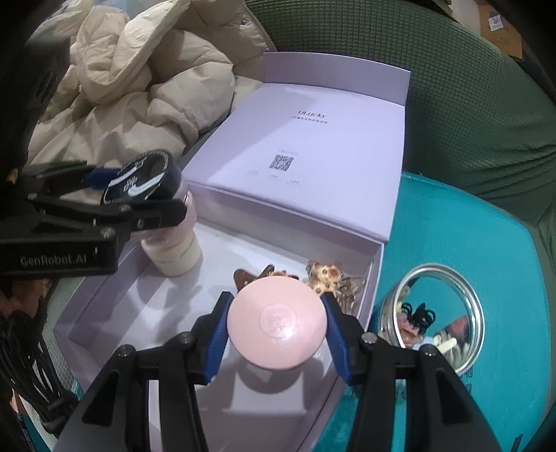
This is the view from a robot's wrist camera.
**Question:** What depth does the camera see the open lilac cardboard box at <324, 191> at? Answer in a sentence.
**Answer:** It's about 17 cm away.

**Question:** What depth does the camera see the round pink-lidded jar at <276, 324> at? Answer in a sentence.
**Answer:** It's about 10 cm away.

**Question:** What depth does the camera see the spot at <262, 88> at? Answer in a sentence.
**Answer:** It's about 27 cm away.

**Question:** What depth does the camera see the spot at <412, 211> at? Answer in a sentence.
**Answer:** It's about 24 cm away.

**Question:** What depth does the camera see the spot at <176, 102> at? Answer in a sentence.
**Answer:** It's about 20 cm away.

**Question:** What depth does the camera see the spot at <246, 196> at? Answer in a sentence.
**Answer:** It's about 19 cm away.

